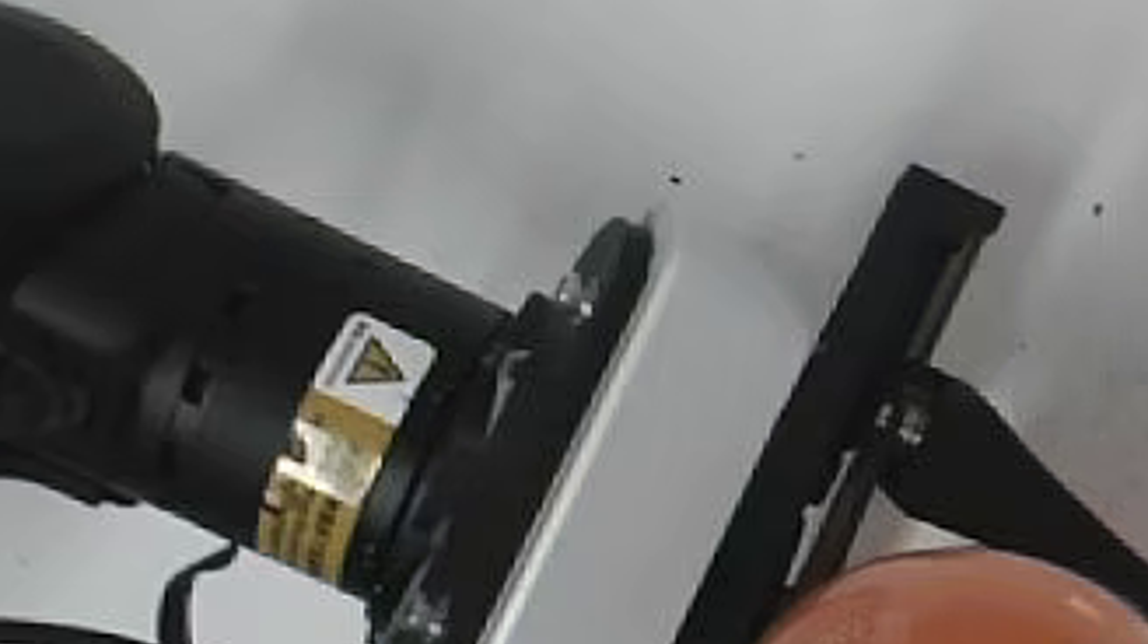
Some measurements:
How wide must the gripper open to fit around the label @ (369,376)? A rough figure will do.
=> 15 millimetres.
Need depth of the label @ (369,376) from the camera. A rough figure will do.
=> 267 millimetres.
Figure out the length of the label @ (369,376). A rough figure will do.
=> 41 millimetres.
